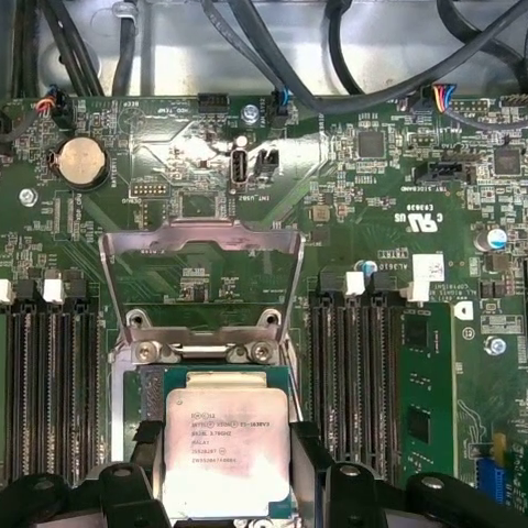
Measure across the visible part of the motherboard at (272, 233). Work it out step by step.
Real span ≈ 14.3 cm
Edges: (271, 478), (274, 94)
Span in pixels = √((274 - 271)² + (478 - 94)²) = 384 px
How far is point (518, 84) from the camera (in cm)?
19.5
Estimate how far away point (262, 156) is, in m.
0.177
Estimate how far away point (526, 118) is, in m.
0.187
